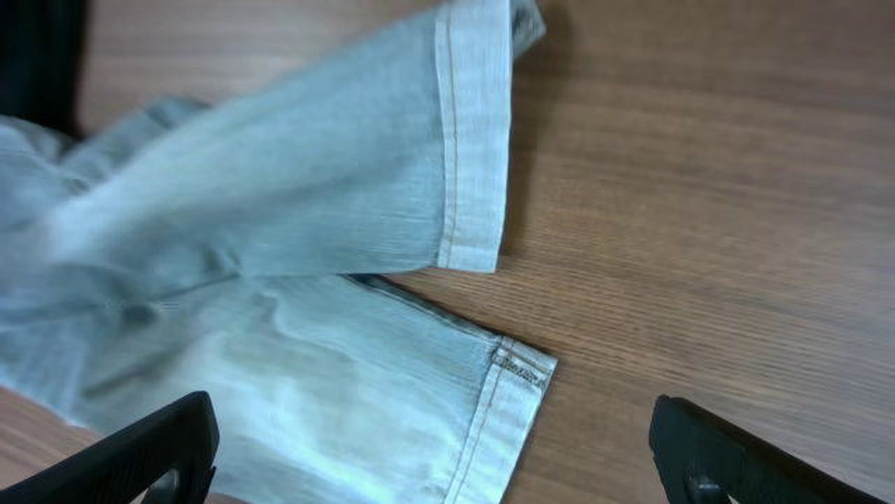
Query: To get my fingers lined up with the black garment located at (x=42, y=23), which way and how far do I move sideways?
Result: 27.4 cm left
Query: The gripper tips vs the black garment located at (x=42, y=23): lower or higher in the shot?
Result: Lower
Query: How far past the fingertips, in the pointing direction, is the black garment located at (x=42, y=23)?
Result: About 26.9 cm
